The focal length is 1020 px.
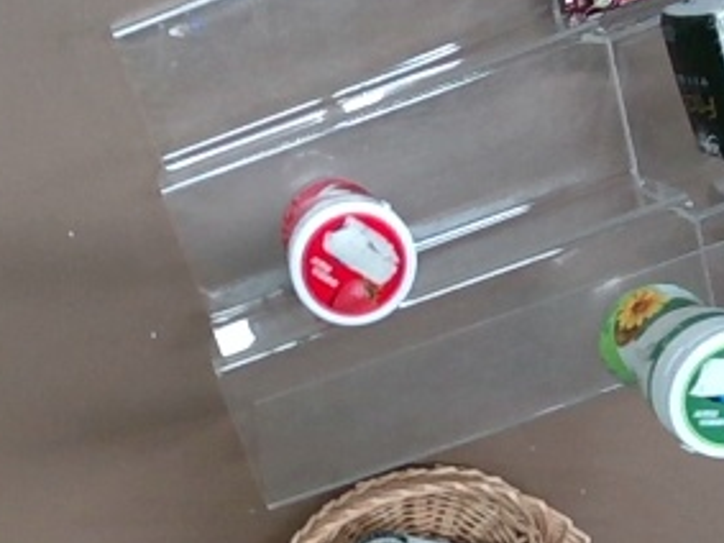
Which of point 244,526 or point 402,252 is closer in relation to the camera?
point 402,252

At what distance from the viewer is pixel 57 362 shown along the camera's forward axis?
58.9 centimetres

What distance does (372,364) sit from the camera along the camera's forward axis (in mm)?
554

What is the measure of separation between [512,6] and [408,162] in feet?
0.325

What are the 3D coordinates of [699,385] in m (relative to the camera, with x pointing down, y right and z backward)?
(0.042, 0.121, -0.379)

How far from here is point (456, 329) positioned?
58.6 cm

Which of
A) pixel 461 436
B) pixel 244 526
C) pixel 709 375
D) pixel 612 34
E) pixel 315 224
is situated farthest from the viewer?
pixel 244 526

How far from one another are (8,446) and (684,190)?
0.418m

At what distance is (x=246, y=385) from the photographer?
0.591 metres

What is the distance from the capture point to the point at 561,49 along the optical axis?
58.4 centimetres

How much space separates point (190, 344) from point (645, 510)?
1.013ft

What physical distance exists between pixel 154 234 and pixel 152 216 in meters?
0.011

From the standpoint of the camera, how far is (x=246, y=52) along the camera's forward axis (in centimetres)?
56.2

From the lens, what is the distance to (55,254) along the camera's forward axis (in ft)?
1.888

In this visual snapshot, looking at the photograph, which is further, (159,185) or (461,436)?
(159,185)

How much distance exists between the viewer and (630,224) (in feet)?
1.941

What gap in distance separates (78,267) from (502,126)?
25.6 cm

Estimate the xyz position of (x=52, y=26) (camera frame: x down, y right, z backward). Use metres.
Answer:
(-0.131, -0.167, -0.550)

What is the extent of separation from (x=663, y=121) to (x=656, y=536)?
10.28 inches

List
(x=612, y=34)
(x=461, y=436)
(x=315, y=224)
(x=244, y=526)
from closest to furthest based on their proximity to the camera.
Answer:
(x=315, y=224)
(x=461, y=436)
(x=612, y=34)
(x=244, y=526)

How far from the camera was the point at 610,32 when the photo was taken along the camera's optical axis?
21.42 inches

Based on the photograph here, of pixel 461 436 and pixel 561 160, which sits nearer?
pixel 461 436

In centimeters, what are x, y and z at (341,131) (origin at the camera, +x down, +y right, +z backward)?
(-7.7, -1.2, -57.4)
